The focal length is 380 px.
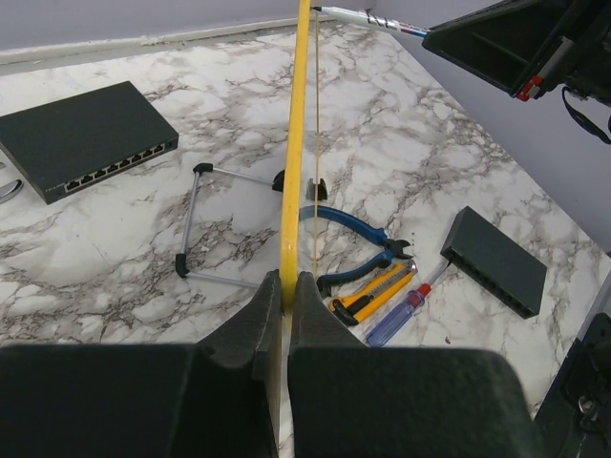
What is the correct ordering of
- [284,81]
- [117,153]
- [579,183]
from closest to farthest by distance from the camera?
[117,153] → [284,81] → [579,183]

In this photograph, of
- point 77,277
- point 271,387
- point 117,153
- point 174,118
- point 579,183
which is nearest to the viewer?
point 271,387

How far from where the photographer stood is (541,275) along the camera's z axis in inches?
22.30

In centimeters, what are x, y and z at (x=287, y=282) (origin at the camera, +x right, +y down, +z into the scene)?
(-0.7, 1.7, 13.1)

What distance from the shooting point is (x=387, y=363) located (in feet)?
0.11

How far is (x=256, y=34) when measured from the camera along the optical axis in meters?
0.65

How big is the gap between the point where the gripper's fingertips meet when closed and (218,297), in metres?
0.26

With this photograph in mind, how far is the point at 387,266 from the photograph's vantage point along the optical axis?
0.48 metres

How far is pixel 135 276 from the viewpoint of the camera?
1.223 feet

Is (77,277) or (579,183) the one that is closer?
(77,277)

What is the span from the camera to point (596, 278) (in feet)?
2.15

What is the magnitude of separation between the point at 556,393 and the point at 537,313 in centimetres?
10.5

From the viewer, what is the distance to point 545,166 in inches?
29.55

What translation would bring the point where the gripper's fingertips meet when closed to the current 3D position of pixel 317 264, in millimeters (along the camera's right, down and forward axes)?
(17, 19, 310)

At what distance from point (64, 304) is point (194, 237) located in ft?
0.45

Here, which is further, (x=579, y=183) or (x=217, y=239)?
(x=579, y=183)

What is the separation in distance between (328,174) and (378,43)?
16.49 inches

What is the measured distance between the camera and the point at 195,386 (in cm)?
4.1

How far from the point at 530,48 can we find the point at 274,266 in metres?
0.31

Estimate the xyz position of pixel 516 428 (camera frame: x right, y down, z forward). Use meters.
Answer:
(0.017, 0.016, 0.030)

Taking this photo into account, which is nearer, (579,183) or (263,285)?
(263,285)

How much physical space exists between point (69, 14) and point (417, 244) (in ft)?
1.80

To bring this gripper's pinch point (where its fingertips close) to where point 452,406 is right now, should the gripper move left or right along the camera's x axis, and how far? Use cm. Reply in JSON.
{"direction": "right", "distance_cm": 1.9}

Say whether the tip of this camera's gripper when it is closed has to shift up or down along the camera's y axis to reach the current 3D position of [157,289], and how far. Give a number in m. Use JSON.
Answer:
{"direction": "down", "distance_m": 0.037}

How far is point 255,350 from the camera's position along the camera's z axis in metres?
0.08

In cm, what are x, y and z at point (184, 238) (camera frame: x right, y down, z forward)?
(-13.5, 0.5, 40.8)

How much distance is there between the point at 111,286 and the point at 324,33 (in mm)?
618
